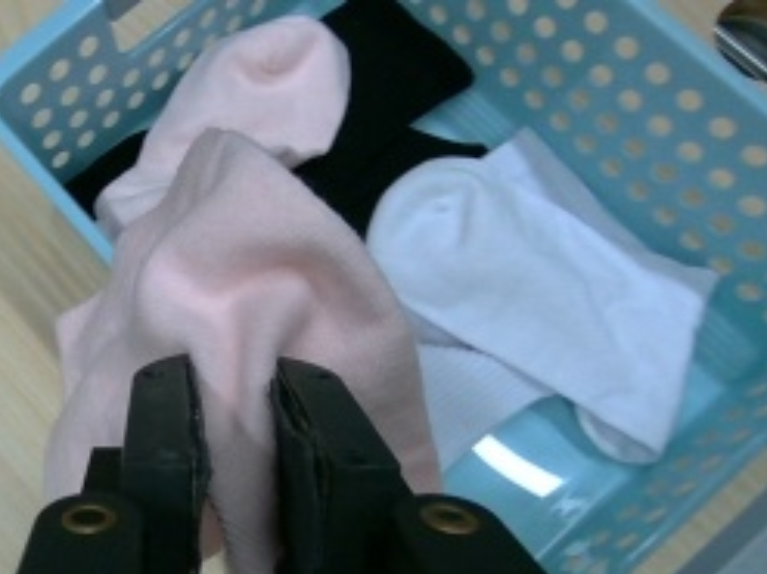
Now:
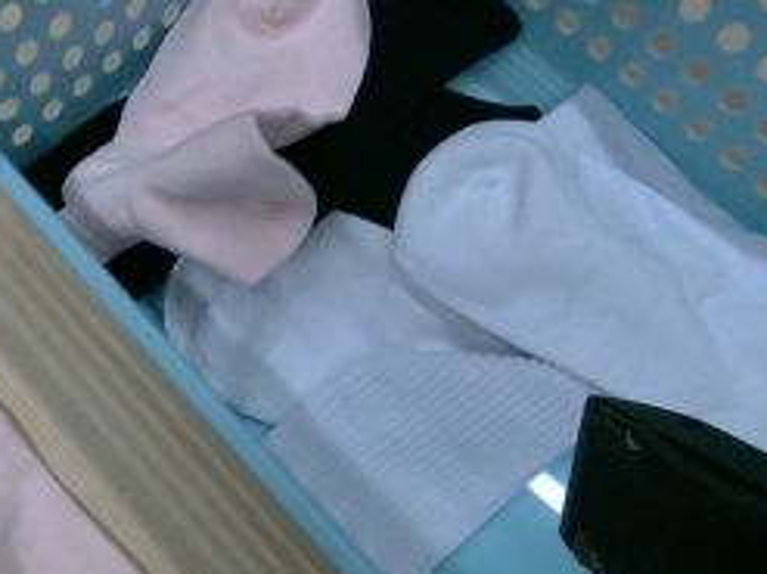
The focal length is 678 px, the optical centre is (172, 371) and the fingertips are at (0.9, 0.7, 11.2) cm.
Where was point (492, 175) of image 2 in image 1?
[443, 202]
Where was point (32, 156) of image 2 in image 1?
[68, 176]
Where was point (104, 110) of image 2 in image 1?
[128, 138]
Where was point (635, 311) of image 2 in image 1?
[554, 313]
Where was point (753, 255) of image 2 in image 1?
[649, 271]
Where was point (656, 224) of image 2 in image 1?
[575, 244]
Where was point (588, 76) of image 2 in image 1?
[526, 120]
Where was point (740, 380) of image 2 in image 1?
[635, 368]
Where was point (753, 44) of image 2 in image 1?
[643, 106]
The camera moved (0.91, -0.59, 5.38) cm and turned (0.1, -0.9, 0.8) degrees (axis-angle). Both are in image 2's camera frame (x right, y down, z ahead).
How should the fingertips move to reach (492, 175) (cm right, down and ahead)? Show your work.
In image 1: (443, 202)
Lens distortion: small
With the camera's turn undone = (443, 202) rotated by (-0.1, 0.9, -0.8) degrees = (453, 198)
Parallax in x = 453 − 492 = -39 px
Pixels from centre = 453 − 172 = 281 px
Depth = (focal length × move right − pixels from centre × move ahead) / parallax = (678 × 0.91 − 281 × 5.38) / (-39) = (616.98 − 1511.78) / (-39) = -894.8 / (-39) = 22.9 cm
Right of the camera = (x − centre x) × depth / focal length = (492 − 172) × 22.9 / 678 = 10.8 cm
Down from the camera = (y − centre y) × depth / focal length = (175 − 371) × 22.9 / 678 = -6.6 cm
From the fingertips = (right, down, depth) − fingertips = (10.8, -6.6, 22.9) − (0.9, 0.7, 11.2) = (9.9, -7.3, 11.7) cm
Would closing now pinch that exact spot? no
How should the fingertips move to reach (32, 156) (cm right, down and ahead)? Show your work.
In image 1: (68, 176)
Lens distortion: small
With the camera's turn undone = (68, 176) rotated by (-0.1, 0.9, -0.8) degrees = (76, 179)
Parallax in x = 76 − 32 = 44 px
Pixels from centre = 76 − 172 = -96 px
Depth = (focal length × move right − pixels from centre × move ahead) / parallax = (678 × 0.91 − (-96) × 5.38) / 44 = (616.98 − (-516.48)) / 44 = 1133.46 / 44 = 25.8 cm
Right of the camera = (x − centre x) × depth / focal length = (32 − 172) × 25.8 / 678 = -5.3 cm
Down from the camera = (y − centre y) × depth / focal length = (156 − 371) × 25.8 / 678 = -8.2 cm
From the fingertips = (right, down, depth) − fingertips = (-5.3, -8.2, 25.8) − (0.9, 0.7, 11.2) = (-6.2, -8.9, 14.6) cm
Would closing now pinch that exact spot? no
